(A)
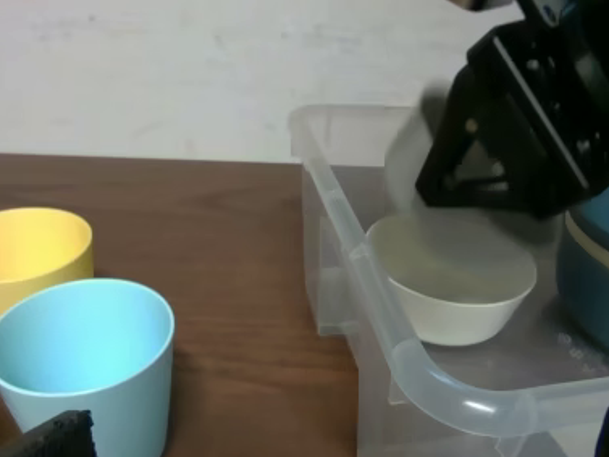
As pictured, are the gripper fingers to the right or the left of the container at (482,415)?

Left.

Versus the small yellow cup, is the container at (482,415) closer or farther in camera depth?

Closer.

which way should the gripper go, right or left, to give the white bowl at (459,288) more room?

Left.

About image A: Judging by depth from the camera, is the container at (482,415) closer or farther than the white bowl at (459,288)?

Closer.

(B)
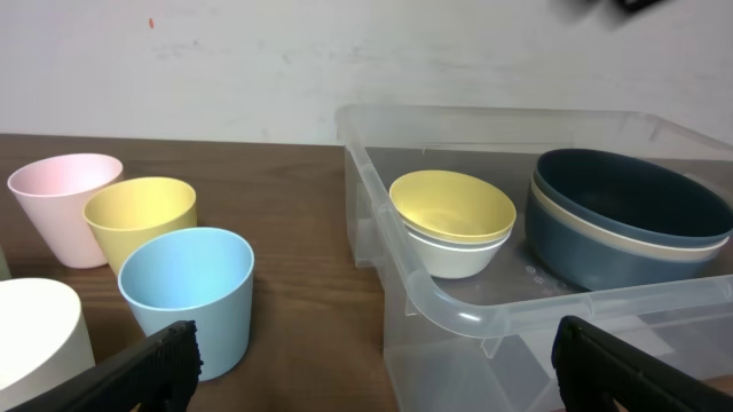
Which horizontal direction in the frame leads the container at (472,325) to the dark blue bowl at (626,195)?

Right.

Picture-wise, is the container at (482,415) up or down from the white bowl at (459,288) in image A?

Down.

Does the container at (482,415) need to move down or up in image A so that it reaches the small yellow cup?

Up.

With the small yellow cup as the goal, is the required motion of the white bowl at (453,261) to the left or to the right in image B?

Left.

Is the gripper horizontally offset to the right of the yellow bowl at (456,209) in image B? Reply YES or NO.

NO.

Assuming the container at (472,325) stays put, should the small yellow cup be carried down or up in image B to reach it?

Down.

